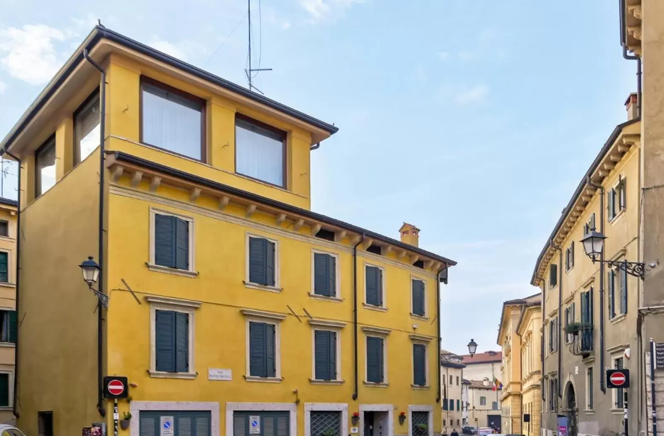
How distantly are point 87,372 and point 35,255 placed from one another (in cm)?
630

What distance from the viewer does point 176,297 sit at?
2210 centimetres

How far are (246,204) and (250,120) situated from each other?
3476 millimetres

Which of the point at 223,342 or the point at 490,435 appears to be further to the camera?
the point at 490,435

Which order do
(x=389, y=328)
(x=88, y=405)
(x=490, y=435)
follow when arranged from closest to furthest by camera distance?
(x=88, y=405), (x=389, y=328), (x=490, y=435)

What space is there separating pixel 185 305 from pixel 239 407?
11.6 feet

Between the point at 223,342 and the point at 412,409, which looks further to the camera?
the point at 412,409

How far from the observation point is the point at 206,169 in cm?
2428

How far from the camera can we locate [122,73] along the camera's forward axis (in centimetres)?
2236

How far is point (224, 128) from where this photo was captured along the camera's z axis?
2521cm

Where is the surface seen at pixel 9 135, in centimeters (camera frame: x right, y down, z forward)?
(-1086, -278, 2745)

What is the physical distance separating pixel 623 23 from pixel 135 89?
13.9 m

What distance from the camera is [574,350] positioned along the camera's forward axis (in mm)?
31378

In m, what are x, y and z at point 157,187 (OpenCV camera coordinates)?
(-4.74, -0.84, 22.02)

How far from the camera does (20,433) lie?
31.6 ft

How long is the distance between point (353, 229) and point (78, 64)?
10.7m

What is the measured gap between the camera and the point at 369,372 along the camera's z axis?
28982mm

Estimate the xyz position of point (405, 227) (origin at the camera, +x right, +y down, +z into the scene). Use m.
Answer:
(3.29, 0.41, 36.11)

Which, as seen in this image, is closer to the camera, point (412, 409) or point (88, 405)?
point (88, 405)

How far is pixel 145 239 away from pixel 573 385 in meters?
20.2

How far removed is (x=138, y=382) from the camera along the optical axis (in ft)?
68.1

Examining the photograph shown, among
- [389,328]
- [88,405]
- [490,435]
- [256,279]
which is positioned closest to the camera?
[88,405]

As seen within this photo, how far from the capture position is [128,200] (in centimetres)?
2147
